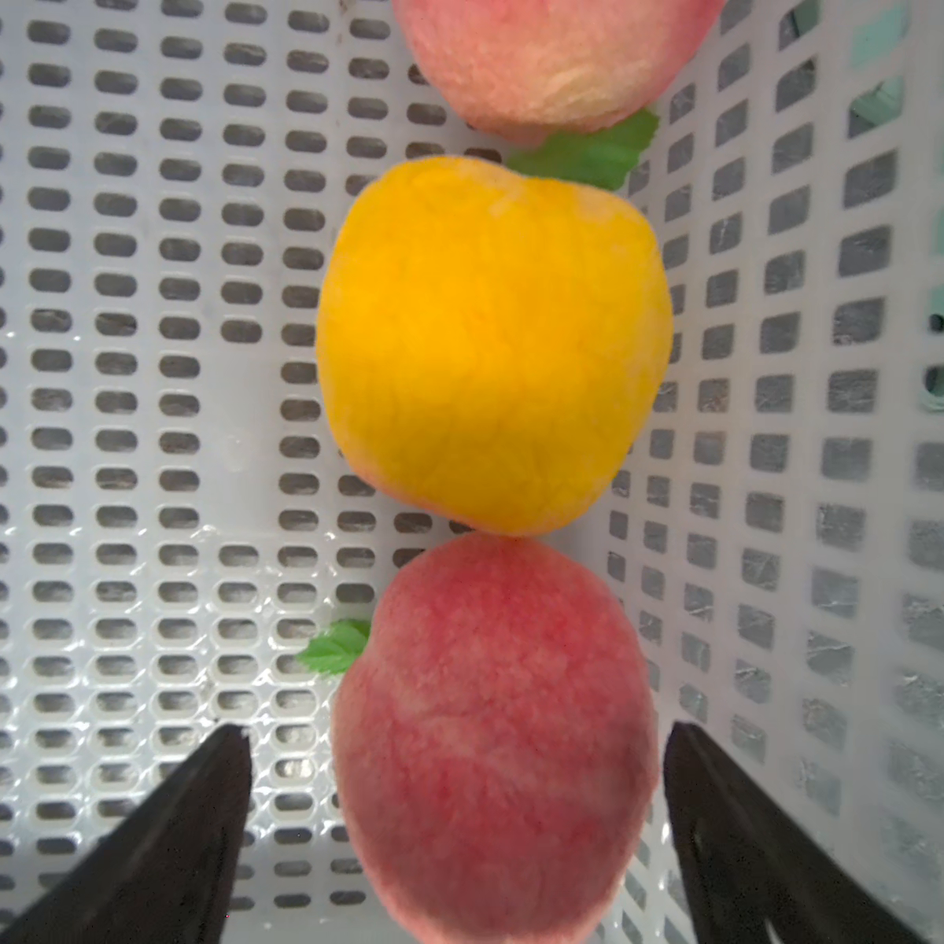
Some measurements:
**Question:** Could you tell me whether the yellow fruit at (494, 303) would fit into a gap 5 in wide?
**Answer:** Yes.

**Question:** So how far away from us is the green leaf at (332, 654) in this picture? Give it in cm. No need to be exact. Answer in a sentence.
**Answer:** From where the picture was taken, the green leaf at (332, 654) is about 14 cm away.

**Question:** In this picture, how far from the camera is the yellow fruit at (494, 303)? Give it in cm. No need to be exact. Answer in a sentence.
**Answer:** The range from the camera to the yellow fruit at (494, 303) is 8 cm.

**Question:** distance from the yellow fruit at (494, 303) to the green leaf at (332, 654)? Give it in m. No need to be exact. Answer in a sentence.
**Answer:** The distance from the yellow fruit at (494, 303) to the green leaf at (332, 654) is 0.10 m.

